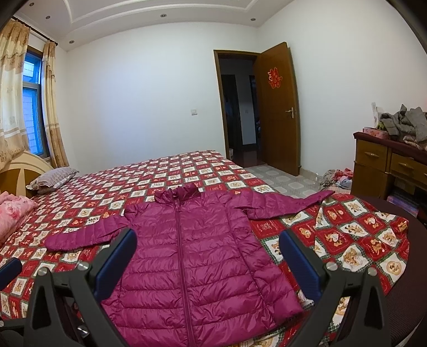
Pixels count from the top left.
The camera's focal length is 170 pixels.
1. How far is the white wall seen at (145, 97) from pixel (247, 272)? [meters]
2.492 meters
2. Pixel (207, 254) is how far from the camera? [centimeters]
37.3 centimeters
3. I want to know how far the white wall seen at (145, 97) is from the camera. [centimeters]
215.3 centimeters
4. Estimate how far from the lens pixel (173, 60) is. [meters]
2.110 meters
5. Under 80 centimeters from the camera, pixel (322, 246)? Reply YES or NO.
YES
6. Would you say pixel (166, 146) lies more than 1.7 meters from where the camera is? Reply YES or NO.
YES
